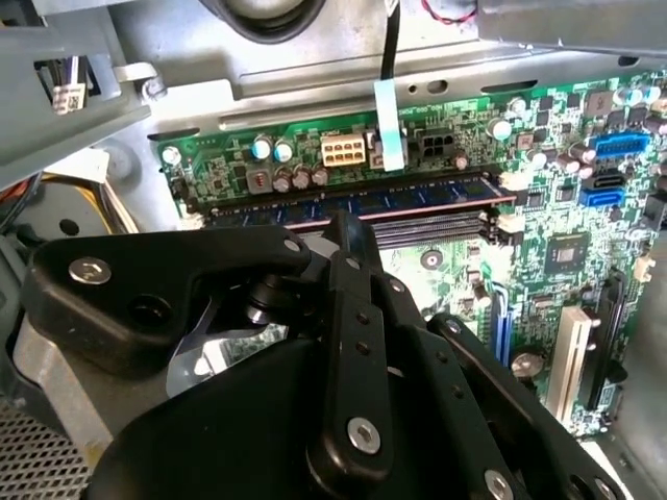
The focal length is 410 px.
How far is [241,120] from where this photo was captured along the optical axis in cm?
19.1

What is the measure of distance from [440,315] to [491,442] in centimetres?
5.2

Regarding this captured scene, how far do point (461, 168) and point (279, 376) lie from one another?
0.459 feet

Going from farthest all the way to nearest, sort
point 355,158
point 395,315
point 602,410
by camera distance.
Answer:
point 602,410, point 355,158, point 395,315

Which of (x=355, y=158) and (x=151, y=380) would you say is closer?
(x=151, y=380)

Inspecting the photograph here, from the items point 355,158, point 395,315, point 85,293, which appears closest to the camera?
point 85,293

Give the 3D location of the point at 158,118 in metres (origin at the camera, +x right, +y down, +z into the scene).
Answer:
(-0.080, -0.061, 0.190)

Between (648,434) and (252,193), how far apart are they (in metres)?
0.276

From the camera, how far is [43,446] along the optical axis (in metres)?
0.160

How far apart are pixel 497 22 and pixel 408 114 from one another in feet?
0.158

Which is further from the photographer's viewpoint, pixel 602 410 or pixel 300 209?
pixel 602 410

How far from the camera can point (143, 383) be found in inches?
2.64

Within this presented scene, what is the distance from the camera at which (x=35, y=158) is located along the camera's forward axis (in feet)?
0.359

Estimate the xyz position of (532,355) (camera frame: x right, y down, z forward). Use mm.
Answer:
(120, 64, 247)

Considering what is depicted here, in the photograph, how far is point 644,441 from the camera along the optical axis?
0.254m

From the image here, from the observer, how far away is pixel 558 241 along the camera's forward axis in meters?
0.215

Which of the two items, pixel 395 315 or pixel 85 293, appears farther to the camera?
pixel 395 315

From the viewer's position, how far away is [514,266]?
223 mm

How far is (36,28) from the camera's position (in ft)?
0.407

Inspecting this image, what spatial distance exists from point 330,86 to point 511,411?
0.151 metres

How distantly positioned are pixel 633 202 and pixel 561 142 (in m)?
0.055

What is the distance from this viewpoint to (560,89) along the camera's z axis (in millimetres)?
180

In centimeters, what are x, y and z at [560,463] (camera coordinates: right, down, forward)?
(4.4, 4.2, 7.9)
